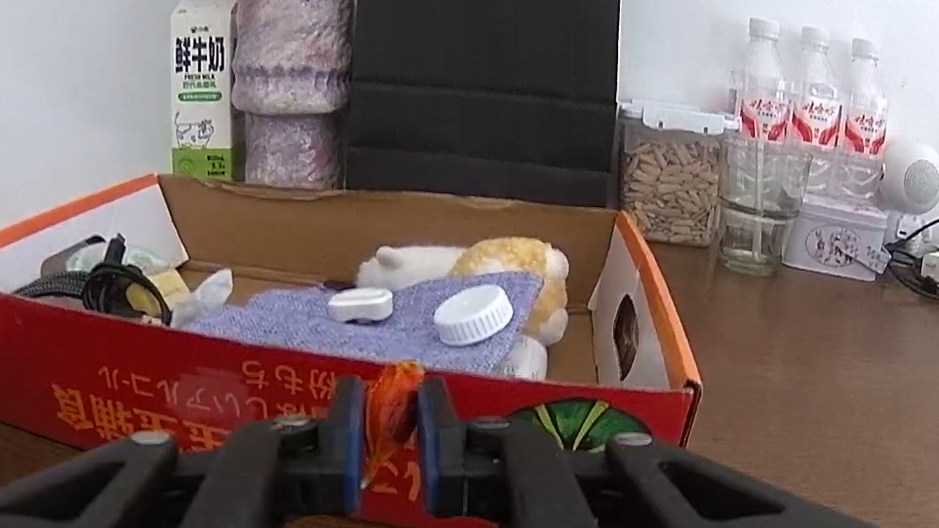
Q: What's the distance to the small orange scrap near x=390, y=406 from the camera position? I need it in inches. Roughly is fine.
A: Depth: 5 in.
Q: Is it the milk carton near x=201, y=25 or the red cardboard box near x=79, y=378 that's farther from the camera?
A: The milk carton is farther.
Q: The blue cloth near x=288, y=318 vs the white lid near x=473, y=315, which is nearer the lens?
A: The white lid is the nearer one.
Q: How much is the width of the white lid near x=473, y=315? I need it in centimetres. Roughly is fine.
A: It measures about 3 cm.
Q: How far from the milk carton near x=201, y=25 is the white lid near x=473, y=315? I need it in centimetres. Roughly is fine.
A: Roughly 56 cm in a straight line.
